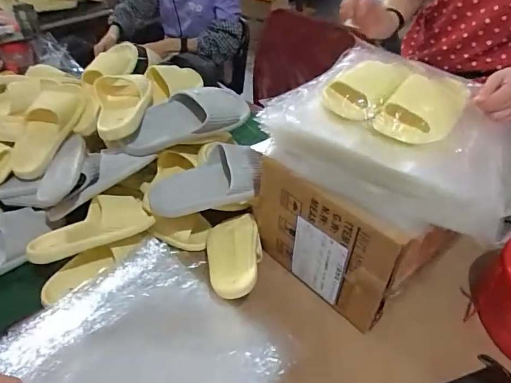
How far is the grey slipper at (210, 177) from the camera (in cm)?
84.0
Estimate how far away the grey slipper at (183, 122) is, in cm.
85.6
